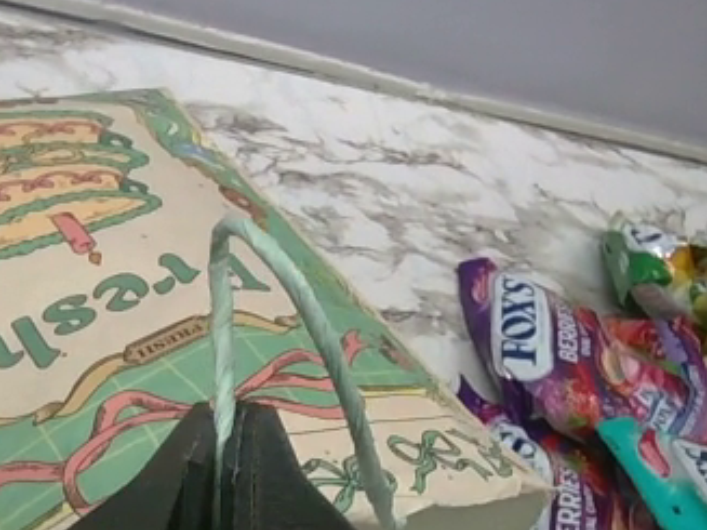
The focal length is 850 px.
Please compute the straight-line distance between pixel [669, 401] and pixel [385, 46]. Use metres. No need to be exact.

My estimate is 0.37 m.

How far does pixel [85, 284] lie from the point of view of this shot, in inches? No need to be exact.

Around 9 in.

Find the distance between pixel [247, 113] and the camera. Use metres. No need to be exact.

Approximately 0.61 m.

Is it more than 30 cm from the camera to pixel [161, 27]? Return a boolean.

true

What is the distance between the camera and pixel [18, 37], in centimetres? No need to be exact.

57 cm, roughly.

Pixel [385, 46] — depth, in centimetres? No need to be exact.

Pixel [385, 46] sits about 71 cm away.

